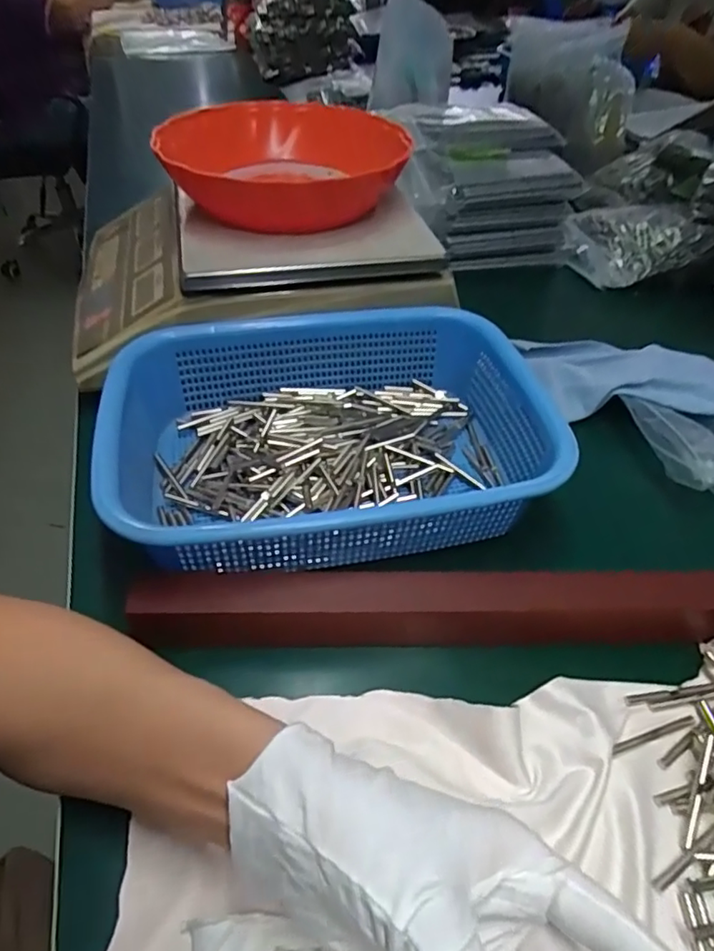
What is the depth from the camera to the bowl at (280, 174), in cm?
48.4
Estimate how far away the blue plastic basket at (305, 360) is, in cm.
39.1
